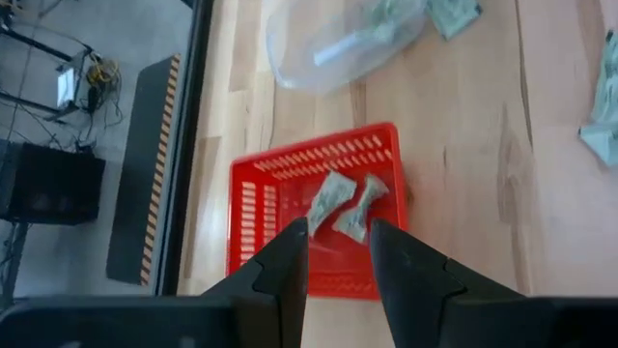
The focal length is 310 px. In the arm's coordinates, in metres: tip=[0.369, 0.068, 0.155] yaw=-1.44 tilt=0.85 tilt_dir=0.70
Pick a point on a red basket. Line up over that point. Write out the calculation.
Red basket: at (277, 177)
Going straight down, the gripper lands at: (432, 260)
Error right in the image ≈ -0.126 m
Error up in the image ≈ 0.081 m
Image right, in the arm's axes = (cos(yaw), sin(yaw)) = (cos(-1.44), sin(-1.44)) = (0.130, -0.991)
Image up, in the arm's axes = (-sin(yaw), cos(yaw)) = (0.991, 0.130)
Move = error right × image right + error up × image up = -0.126 × (0.130, -0.991) + 0.081 × (0.991, 0.130) = (0.064, 0.135) m
Goal = tip + move = (0.369, 0.068) + (0.064, 0.135) = (0.433, 0.203) m
Distance to move = √(0.064² + 0.135²) = 0.149 m
Already lined up (within 0.02 m)? 0.149 ≥ 0.02, so no
